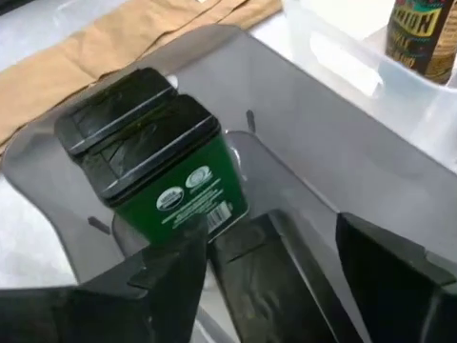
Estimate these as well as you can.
distance gripper fingertips→the grey tray at (393, 162)? Give it in millimeters. Format: JSON
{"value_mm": 132}
